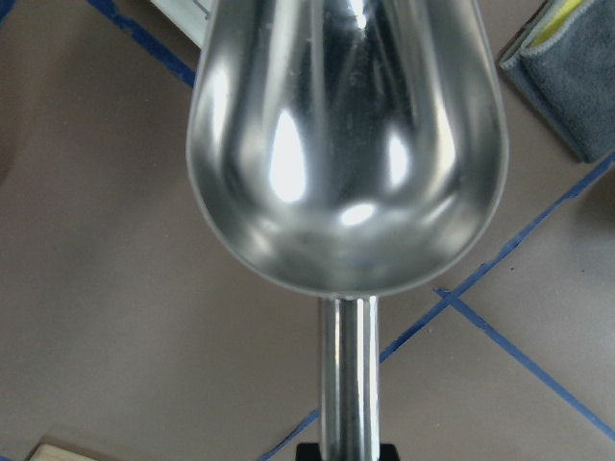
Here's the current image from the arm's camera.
Q: Is the spot at (x=413, y=426) farther from the camera than the spot at (x=363, y=70)? Yes or no?
A: Yes
Q: Let me know the depth of the spot at (x=218, y=196).
A: 12.2 cm
Q: How far are the spot at (x=114, y=192) and the spot at (x=413, y=426) from each other?
A: 38.6 cm
Q: Estimate depth: the spot at (x=61, y=92).
A: 28.6 cm
Q: How far is the spot at (x=115, y=147) from me, looking through this camera?
A: 30.6 cm
Q: The spot at (x=28, y=188) — depth?
A: 31.0 cm
Q: From where this photo was taken, how far away is the spot at (x=114, y=192)?
A: 32.0 cm
